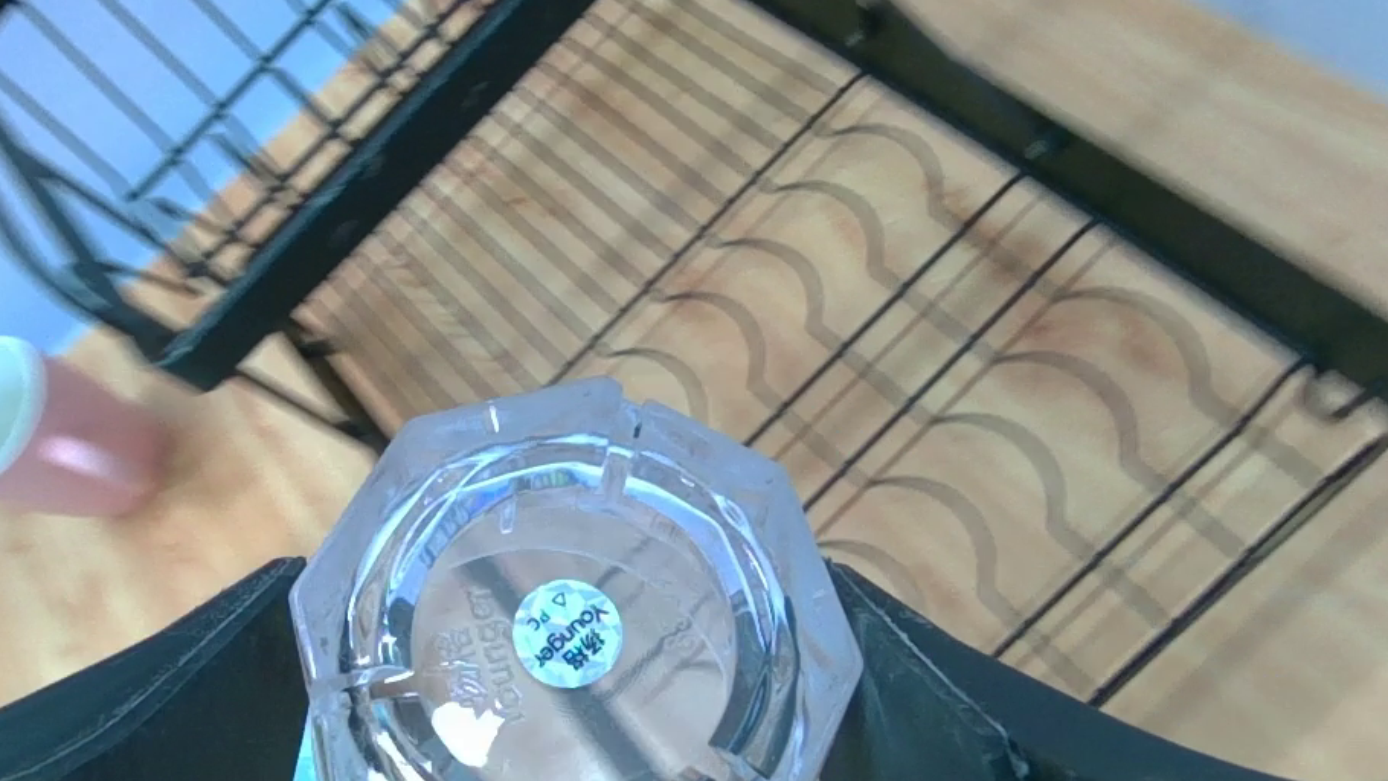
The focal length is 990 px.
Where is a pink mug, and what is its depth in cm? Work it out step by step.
Location: (28, 441)
Edge pixels: (23, 507), (53, 359)
Span in pixels = sqrt((53 - 23)^2 + (507 - 359)^2) = 151 px
Actual span ≈ 8.0 cm
Distance from the camera = focal length * actual span / span in pixels = 990 * 8.0 / 151 = 52.5 cm
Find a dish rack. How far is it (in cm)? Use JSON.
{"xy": [591, 147], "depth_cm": 52.4}
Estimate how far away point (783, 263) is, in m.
0.46
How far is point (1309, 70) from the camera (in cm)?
39.6
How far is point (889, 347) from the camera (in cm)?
42.2
